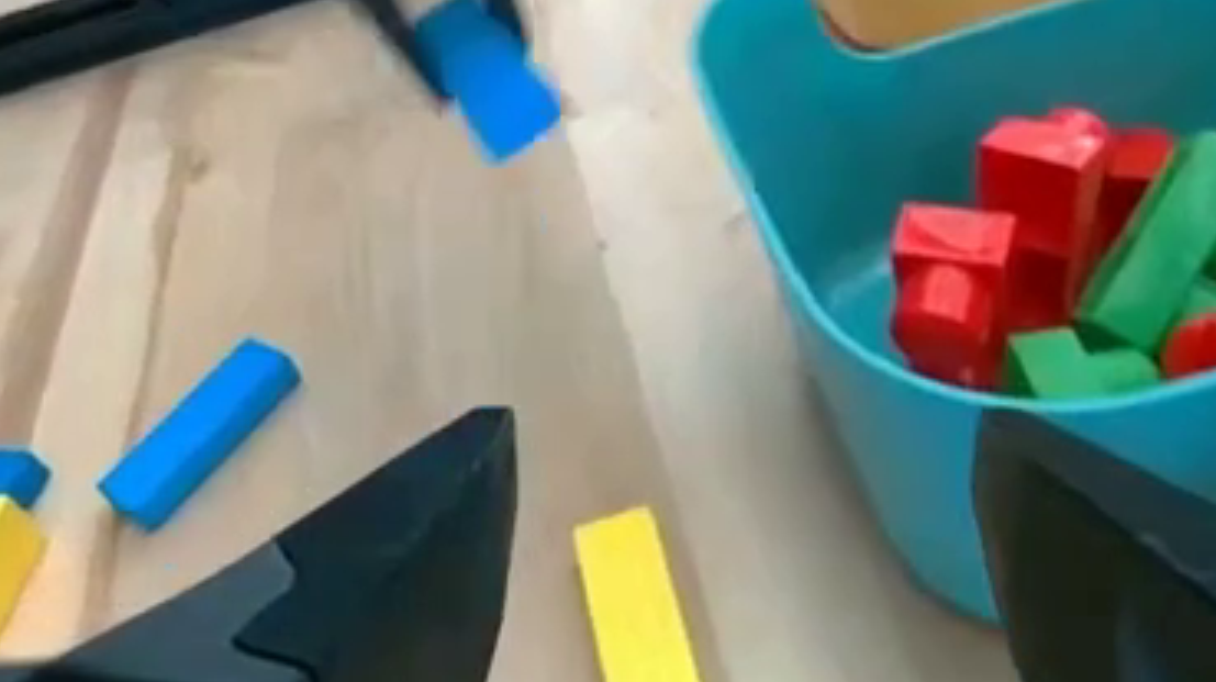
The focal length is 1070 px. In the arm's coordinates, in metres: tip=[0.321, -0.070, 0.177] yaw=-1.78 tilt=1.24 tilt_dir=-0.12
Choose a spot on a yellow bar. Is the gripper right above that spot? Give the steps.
Yellow bar: pixel (640, 634)
Spot straight below the gripper: below the picture
Offset right in the picture ≈ -0.054 m
Offset up in the picture ≈ 0.082 m
Picture right, in the arm's axes = (cos(yaw), sin(yaw)) = (cos(-1.78), sin(-1.78)) = (-0.208, -0.978)
Picture up, in the arm's axes = (-sin(yaw), cos(yaw)) = (0.978, -0.208)
Move = offset right · picture right + offset up · picture up = -0.054 · (-0.208, -0.978) + 0.082 · (0.978, -0.208) = (0.091, 0.036) m
Goal = tip + move = (0.321, -0.070) + (0.091, 0.036) = (0.412, -0.034) m
Distance to move = √(0.091² + 0.036²) = 0.098 m
Lined up (within 0.02 m)? 0.098 ≥ 0.02, so no
